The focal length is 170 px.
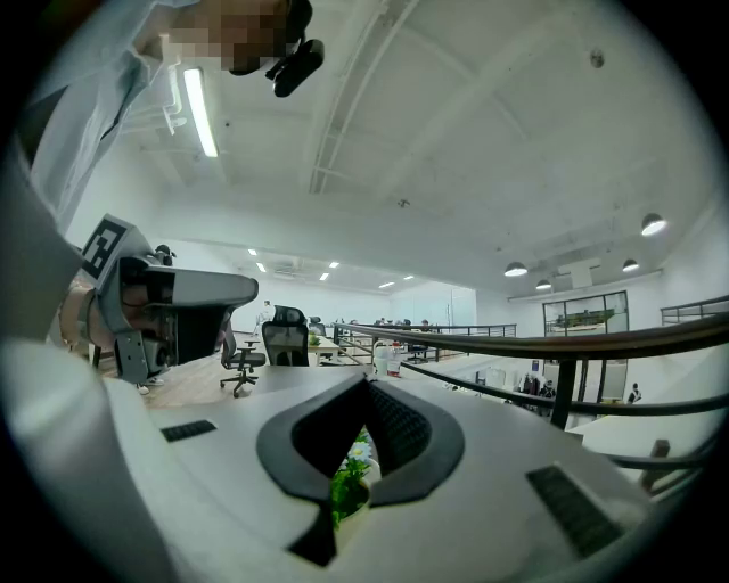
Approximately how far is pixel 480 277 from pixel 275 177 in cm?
560.6

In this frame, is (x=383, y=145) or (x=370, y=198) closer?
(x=383, y=145)

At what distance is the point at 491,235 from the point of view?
3806 millimetres

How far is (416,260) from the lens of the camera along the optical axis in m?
3.740

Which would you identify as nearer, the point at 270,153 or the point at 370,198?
the point at 270,153

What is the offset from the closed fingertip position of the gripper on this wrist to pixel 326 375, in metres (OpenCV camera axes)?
(-0.225, 0.445, 0.824)

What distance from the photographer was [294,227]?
9.377ft

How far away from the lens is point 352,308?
5835 mm

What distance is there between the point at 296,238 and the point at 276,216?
21.97 inches

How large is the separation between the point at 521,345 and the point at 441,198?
347.9cm

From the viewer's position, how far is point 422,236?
12.412 ft

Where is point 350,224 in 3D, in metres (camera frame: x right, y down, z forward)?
(-0.309, -1.267, 3.221)

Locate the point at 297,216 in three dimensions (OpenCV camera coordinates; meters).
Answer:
(-1.243, -1.331, 2.879)

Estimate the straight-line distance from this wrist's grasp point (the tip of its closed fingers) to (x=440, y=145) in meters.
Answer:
3.105

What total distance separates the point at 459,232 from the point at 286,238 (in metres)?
4.046

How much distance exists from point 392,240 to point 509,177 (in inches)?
102.56

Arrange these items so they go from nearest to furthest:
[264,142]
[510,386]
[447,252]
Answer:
[264,142] < [447,252] < [510,386]

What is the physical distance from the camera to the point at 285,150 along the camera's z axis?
6.811 feet

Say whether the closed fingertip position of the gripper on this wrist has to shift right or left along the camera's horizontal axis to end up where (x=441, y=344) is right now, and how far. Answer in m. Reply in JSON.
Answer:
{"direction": "right", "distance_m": 0.428}

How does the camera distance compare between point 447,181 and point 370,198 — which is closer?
point 447,181

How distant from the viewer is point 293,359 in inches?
52.84

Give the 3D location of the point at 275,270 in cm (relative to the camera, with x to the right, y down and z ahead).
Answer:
(-299.1, -64.0, 525.4)

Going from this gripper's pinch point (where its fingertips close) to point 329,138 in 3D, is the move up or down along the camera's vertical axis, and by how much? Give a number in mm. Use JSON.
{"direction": "up", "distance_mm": 2167}

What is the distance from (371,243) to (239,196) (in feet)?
8.815

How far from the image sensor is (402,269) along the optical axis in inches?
142.22

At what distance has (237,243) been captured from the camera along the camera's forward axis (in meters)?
2.474

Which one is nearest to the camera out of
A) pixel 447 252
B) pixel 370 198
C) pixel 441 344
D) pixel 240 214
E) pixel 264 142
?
pixel 441 344
